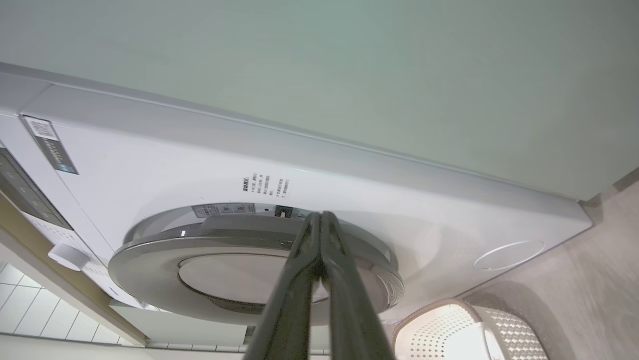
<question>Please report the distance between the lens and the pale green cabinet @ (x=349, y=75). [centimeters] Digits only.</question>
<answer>20.9</answer>
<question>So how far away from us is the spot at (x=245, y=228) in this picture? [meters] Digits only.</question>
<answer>0.275</answer>
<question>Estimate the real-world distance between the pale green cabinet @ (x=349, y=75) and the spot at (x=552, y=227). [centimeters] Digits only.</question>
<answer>40.1</answer>
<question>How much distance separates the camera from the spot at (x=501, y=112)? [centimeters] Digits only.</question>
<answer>23.7</answer>
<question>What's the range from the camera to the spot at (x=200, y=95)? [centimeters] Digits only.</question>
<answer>21.9</answer>
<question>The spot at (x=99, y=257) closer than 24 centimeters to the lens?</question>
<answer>Nope.</answer>
